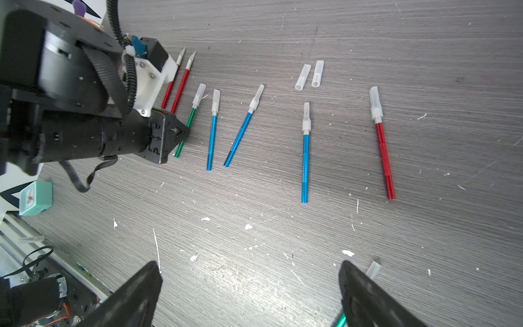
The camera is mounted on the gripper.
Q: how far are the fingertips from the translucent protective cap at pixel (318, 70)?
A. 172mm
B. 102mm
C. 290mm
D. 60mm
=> C
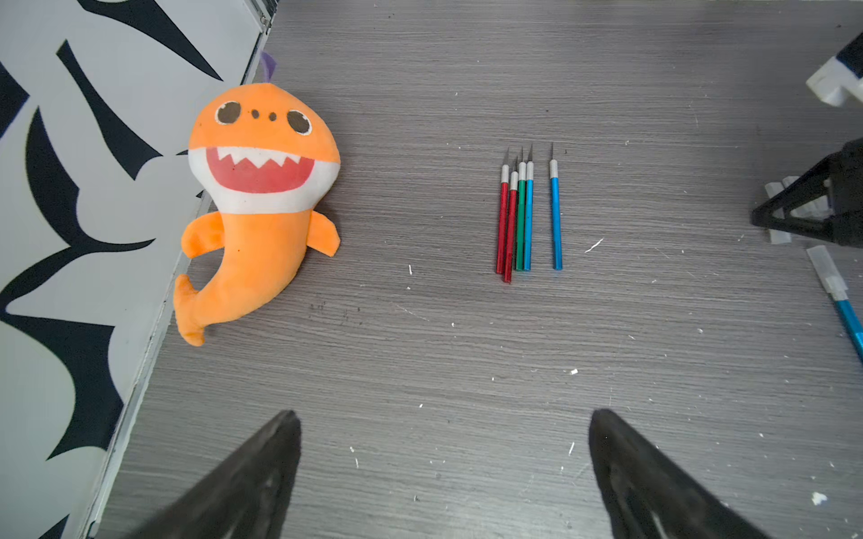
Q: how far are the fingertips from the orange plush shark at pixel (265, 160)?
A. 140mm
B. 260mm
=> B
